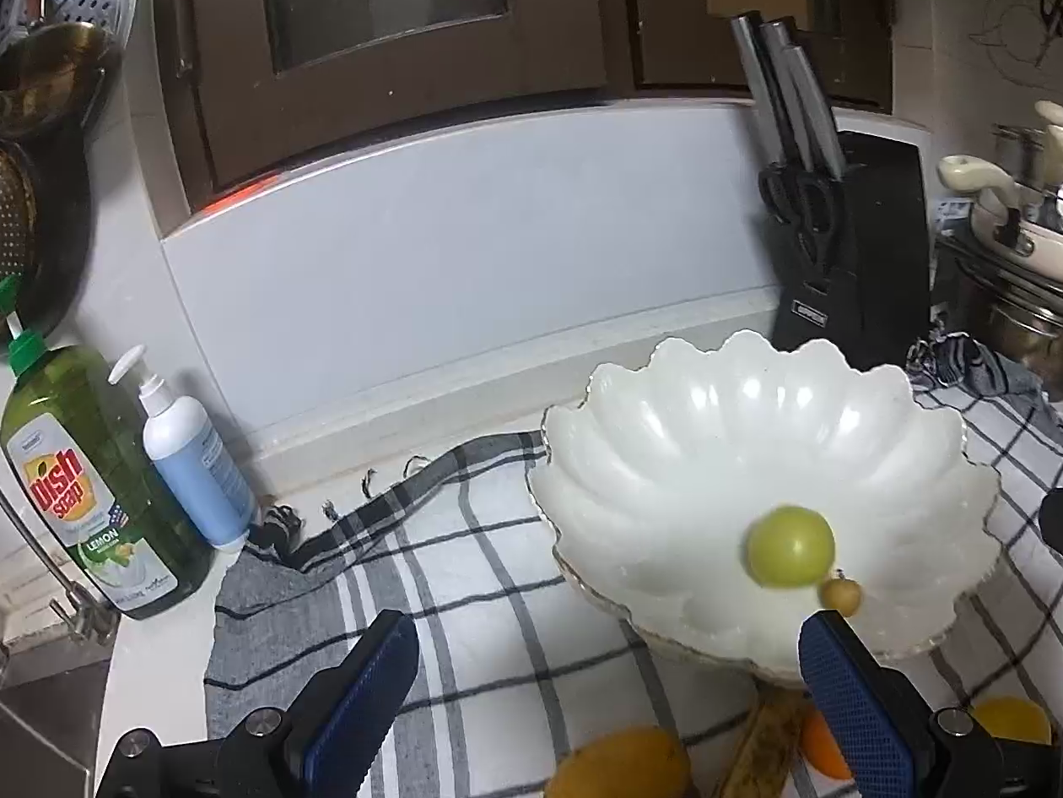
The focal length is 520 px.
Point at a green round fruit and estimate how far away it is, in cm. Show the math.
Position in the image: (790, 547)
Opposite edges: (788, 505), (788, 589)
Apparent span = 589 - 505 = 84 px
True span: about 4.8 cm
Depth = focal length * true span / apparent span = 520 * 4.8 / 84 = 29.7 cm
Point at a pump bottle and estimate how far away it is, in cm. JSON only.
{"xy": [191, 465], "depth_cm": 29.4}
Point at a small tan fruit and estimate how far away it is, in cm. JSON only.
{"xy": [840, 593], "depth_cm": 26.6}
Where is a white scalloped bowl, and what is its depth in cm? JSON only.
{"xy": [698, 424], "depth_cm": 38.8}
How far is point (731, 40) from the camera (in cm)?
37.1
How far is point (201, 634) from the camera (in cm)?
29.1
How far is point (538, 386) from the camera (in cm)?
44.6
